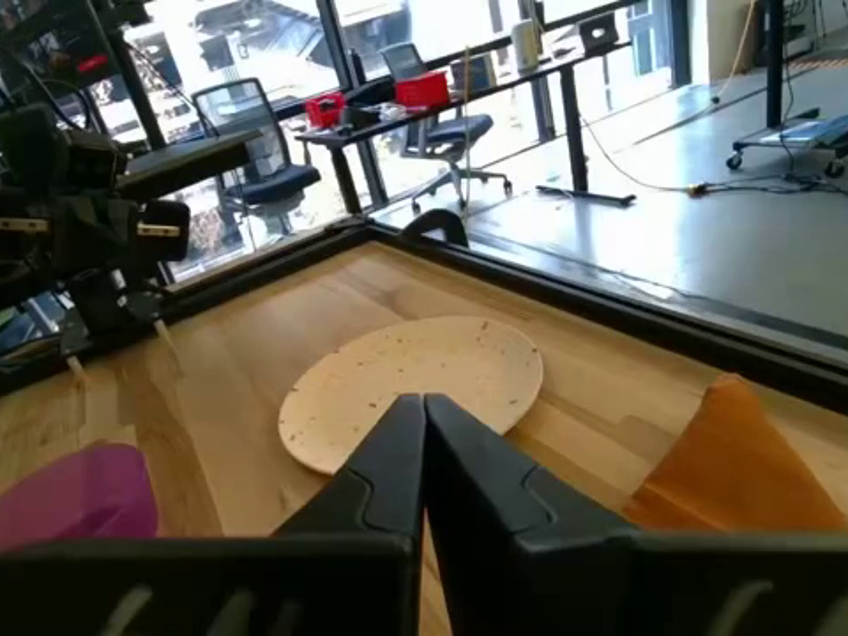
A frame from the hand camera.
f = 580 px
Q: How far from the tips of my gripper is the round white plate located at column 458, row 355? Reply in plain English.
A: Straight-line range from the fingertips to the round white plate located at column 458, row 355: 0.384 meters.
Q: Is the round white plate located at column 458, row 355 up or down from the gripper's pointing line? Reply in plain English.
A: In the tool frame, pointing straight at the round white plate located at column 458, row 355 requires the gripper to move down.
